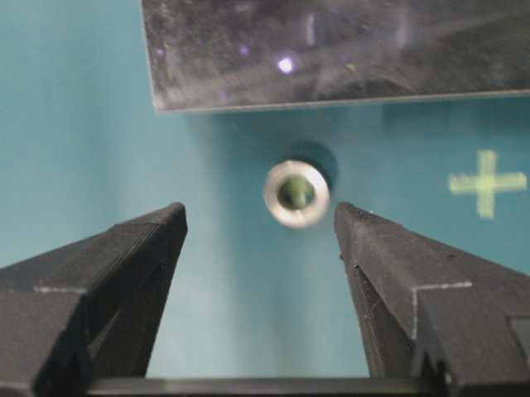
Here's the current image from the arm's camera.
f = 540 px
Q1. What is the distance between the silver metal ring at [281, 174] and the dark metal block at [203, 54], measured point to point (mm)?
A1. 53 millimetres

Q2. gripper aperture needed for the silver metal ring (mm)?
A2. 25 millimetres

